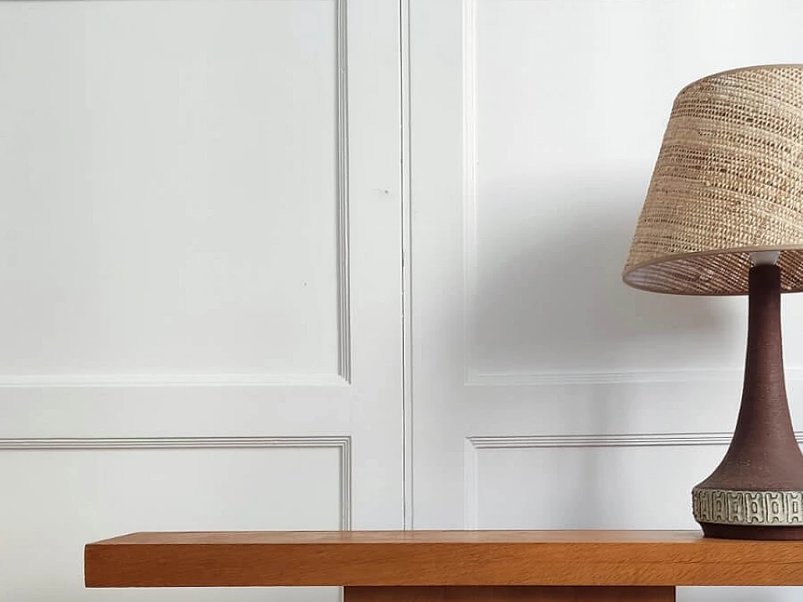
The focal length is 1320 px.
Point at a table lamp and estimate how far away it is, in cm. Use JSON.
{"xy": [764, 239], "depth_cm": 158.8}
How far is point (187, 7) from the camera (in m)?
2.08
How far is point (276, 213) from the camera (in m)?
2.08
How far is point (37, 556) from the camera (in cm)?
208.4
